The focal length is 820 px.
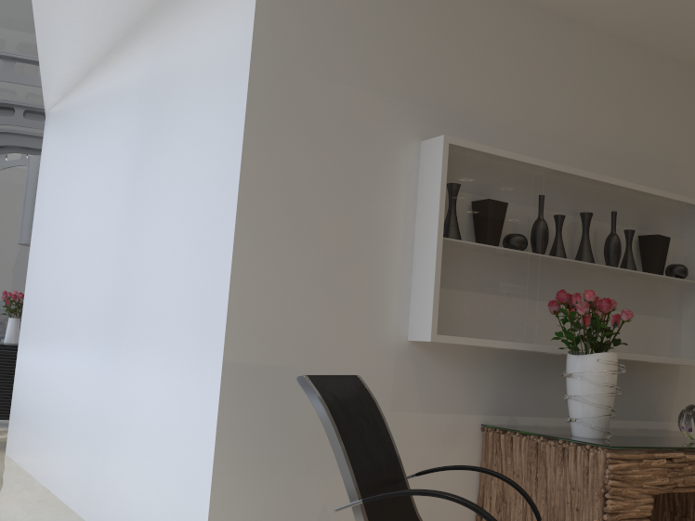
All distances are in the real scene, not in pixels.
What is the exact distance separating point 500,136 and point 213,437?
202cm

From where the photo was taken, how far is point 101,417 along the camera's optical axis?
4.55 meters

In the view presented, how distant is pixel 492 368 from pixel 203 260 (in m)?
1.48

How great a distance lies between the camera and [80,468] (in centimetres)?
479

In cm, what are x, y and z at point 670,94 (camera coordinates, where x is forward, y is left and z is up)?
(480, -187, 96)

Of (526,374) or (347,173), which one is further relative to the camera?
(526,374)

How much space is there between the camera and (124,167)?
4792 millimetres

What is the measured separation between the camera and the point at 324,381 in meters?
2.84

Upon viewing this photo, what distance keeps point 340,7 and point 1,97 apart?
552 centimetres

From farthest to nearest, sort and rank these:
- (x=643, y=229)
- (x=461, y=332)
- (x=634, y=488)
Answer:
1. (x=643, y=229)
2. (x=461, y=332)
3. (x=634, y=488)

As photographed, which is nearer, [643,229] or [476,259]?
[476,259]

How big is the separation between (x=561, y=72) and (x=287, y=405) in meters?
2.30

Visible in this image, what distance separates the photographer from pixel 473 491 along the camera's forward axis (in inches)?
153

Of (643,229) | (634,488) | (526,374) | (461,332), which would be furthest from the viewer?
(643,229)

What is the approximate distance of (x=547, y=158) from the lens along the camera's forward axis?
4252 mm

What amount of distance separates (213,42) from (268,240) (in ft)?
3.44

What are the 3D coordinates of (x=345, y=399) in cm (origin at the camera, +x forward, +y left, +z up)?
(289, 1, -49)

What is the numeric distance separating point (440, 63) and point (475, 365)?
144cm

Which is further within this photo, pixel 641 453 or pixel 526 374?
pixel 526 374

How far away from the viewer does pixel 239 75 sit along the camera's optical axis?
3462 mm

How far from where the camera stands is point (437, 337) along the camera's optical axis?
142 inches

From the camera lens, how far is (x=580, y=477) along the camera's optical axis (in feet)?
11.1

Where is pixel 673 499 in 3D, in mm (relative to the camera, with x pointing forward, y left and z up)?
(4288, -1686, -1236)
